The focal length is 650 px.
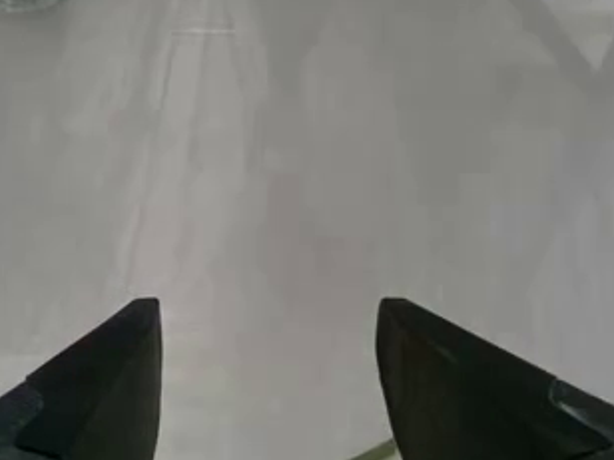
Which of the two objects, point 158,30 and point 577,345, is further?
point 158,30

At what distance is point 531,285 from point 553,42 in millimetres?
199

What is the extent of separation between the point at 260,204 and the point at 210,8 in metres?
0.187

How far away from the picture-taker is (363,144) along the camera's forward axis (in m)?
0.365

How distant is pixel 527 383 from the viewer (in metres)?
0.078

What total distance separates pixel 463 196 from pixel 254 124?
4.74 inches

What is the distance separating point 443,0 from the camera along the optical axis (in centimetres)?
46.2

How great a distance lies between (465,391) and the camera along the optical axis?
7.9 centimetres

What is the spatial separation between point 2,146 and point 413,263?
234mm

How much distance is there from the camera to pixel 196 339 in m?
0.278

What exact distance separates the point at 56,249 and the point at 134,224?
0.133 ft

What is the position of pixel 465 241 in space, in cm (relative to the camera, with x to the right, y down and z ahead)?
(7.4, 0.6, 32.4)

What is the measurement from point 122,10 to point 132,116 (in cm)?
11.7

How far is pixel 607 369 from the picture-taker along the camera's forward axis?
28.4 centimetres

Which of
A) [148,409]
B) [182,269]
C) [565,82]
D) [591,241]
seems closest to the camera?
[148,409]

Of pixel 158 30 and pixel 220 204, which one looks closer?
pixel 220 204

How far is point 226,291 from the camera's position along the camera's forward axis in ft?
0.968

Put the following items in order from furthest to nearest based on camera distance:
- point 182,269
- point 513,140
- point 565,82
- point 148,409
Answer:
point 565,82 > point 513,140 > point 182,269 > point 148,409

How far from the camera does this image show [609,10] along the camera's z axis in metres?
0.461

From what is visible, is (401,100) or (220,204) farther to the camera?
(401,100)

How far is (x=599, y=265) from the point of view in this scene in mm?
319

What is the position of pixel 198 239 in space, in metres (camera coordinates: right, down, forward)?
(-0.054, 0.005, 0.314)

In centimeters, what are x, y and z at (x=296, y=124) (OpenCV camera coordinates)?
(-0.8, -6.0, 37.2)
